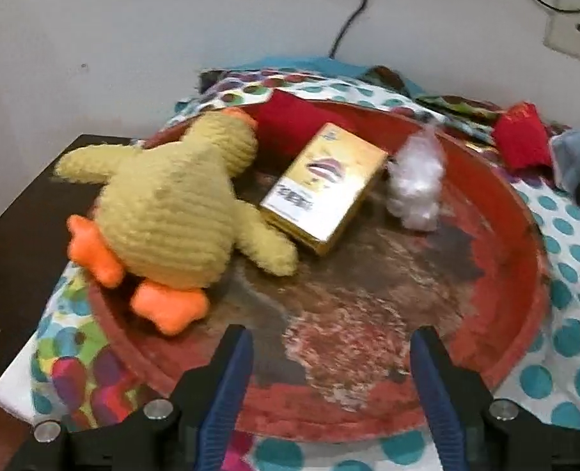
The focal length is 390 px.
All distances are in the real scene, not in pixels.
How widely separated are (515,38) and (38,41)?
818 millimetres

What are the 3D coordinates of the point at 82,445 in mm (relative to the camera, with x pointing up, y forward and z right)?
(-46, 70, -47)

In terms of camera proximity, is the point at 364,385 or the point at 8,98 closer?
the point at 364,385

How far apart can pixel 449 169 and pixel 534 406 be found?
0.229 metres

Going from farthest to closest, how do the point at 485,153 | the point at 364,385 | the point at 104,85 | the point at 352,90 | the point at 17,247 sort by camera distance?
the point at 104,85 > the point at 17,247 > the point at 352,90 > the point at 485,153 > the point at 364,385

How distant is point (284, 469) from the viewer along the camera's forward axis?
0.171 m

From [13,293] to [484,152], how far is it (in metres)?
0.604

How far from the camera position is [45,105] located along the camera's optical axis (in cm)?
67.7

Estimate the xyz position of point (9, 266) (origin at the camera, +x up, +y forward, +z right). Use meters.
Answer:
(-0.044, 0.446, -0.394)

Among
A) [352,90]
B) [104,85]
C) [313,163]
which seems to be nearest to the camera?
[313,163]

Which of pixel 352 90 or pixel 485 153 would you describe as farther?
pixel 352 90

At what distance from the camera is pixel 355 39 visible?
1.569 ft

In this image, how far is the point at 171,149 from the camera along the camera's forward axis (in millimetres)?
243

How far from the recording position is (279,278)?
0.263m

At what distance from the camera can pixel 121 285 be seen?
0.757 ft

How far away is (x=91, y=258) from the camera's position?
0.201 metres

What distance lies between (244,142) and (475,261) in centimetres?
20.3

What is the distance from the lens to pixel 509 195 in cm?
27.9

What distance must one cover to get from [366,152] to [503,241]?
13.3 centimetres

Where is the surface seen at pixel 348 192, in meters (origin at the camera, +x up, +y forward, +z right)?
(0.029, 0.263, 0.040)

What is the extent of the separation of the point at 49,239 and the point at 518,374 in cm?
56.7

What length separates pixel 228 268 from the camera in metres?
0.266

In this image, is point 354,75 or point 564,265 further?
point 354,75
